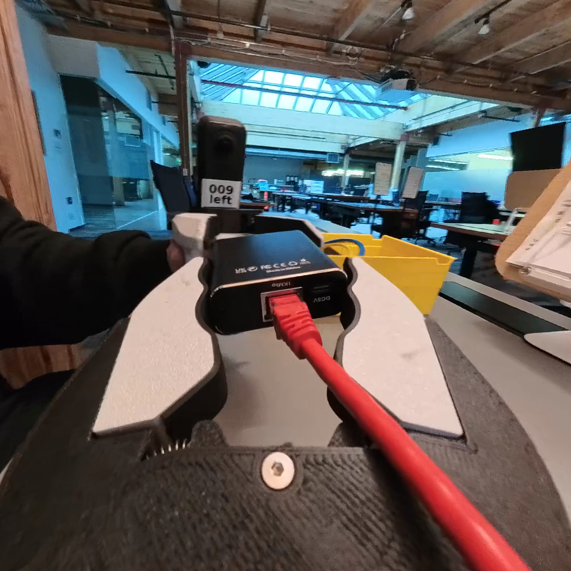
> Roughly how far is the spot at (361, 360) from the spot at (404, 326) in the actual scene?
About 0.8 inches apart.
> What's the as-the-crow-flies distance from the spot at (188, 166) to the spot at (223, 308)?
213.3 inches
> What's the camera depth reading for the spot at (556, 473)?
Maybe 8.6 inches.
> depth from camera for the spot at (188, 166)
That's 188.3 inches.
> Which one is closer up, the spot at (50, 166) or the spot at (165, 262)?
Going with the spot at (165, 262).
